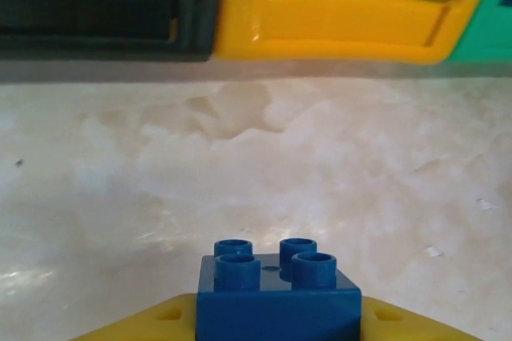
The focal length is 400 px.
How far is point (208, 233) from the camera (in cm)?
16.5
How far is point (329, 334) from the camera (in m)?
0.074
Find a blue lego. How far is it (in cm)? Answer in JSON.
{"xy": [278, 321], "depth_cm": 7.1}
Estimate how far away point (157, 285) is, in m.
0.154
